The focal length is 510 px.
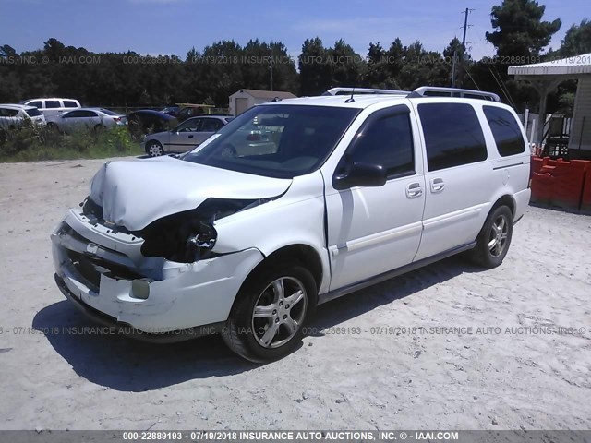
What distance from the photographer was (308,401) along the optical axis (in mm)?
3266

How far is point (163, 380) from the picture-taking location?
343 centimetres

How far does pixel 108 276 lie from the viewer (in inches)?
130

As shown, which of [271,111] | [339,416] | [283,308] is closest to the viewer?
[339,416]

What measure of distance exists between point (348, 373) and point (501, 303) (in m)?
2.16

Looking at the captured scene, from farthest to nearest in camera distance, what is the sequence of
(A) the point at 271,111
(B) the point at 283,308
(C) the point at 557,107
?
1. (C) the point at 557,107
2. (A) the point at 271,111
3. (B) the point at 283,308

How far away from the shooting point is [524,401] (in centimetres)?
336

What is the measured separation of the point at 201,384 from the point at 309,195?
4.98 ft

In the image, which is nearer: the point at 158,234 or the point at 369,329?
the point at 158,234

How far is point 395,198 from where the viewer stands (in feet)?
14.2

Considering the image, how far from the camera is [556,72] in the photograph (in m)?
14.4

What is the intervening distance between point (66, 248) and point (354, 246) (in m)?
2.23

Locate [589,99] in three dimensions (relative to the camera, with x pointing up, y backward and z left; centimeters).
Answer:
(402, -1664, -966)

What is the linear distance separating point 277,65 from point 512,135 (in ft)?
226

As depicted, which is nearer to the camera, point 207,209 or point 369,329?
point 207,209

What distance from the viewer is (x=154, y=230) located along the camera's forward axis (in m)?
3.33

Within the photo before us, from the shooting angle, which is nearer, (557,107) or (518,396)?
(518,396)

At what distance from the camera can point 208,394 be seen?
10.8ft

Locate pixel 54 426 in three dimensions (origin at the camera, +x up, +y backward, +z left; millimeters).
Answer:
(-1195, -2947, 1405)

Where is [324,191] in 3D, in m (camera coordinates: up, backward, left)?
(0.23, -3.82, -0.22)

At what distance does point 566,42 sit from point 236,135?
67874 mm

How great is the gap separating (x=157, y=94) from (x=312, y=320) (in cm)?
6461

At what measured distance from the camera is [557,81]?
51.3ft
